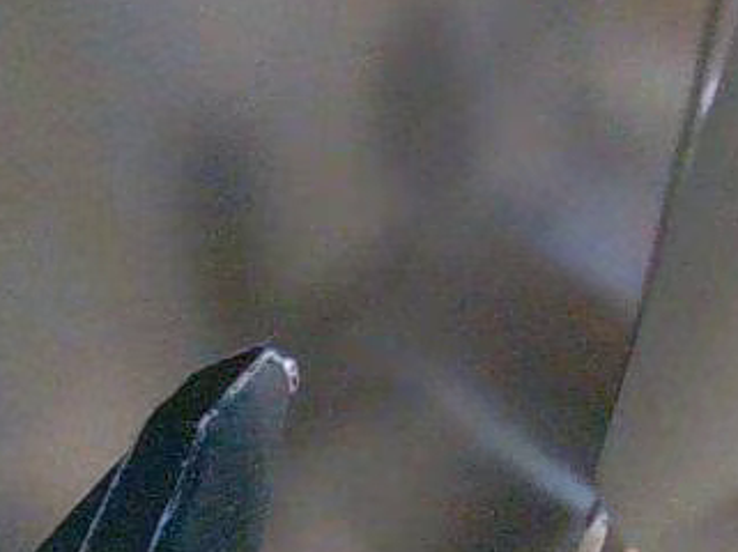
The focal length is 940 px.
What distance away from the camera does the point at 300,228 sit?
0.899ft

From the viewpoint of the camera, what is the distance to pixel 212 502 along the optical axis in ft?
0.287

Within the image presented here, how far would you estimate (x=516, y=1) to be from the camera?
0.292m

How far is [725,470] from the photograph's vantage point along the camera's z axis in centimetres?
11.2

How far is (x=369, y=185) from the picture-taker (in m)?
0.286

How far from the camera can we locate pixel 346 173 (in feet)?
0.906

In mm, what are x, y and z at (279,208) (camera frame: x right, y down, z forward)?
(-25, -19, 264)

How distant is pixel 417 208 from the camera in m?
0.308

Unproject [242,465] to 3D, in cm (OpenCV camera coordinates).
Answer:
(-1.3, 1.9, 9.7)

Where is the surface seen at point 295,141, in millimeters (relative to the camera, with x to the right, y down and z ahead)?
(-20, -37, 257)

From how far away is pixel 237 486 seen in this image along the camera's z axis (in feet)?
0.311

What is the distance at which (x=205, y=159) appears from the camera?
0.785ft
